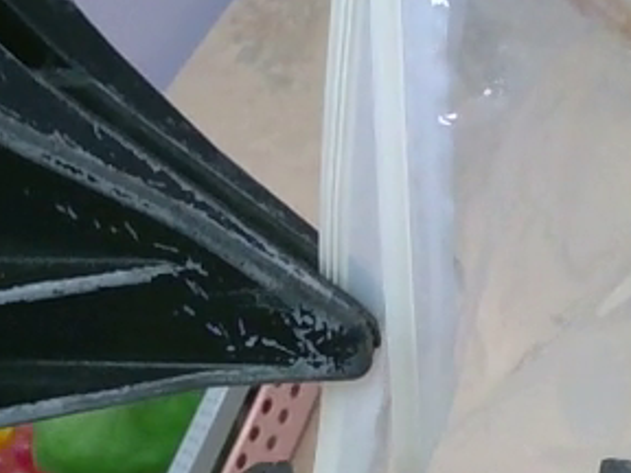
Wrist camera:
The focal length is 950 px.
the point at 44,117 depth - 14.4 cm
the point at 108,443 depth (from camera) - 45.7 cm
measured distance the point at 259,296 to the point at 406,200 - 2.9 cm
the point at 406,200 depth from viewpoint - 15.5 cm
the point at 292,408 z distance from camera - 50.2 cm
